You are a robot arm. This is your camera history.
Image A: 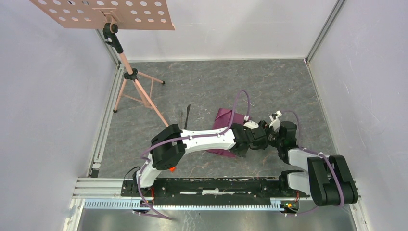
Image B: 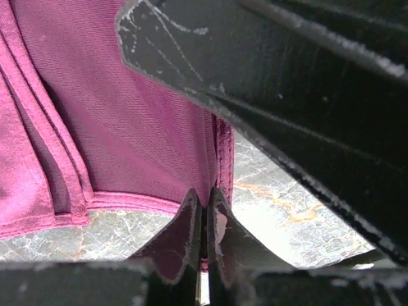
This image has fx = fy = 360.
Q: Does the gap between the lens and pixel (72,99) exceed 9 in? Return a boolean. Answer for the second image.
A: false
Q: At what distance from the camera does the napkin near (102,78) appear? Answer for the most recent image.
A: Measured from the camera, the napkin near (102,78) is 6.3 in away.
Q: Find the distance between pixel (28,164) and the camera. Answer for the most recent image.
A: Pixel (28,164) has a depth from the camera of 7.0 in.
